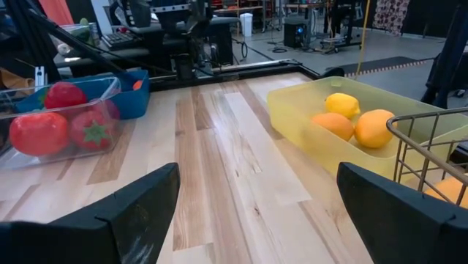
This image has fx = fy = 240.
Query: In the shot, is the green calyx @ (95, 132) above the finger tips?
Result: Yes.
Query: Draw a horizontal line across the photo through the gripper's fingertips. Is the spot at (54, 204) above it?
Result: No.
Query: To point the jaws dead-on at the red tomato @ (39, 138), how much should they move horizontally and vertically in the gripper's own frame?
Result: 0.340 m to the left / 0.089 m down.
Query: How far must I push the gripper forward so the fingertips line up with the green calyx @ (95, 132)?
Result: ~0.286 m.
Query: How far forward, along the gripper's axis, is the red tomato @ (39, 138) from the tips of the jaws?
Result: ~0.265 m.
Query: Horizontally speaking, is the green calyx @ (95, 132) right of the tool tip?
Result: No.
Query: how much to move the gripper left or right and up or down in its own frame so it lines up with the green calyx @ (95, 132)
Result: 0.258 m to the left / 0.085 m down.
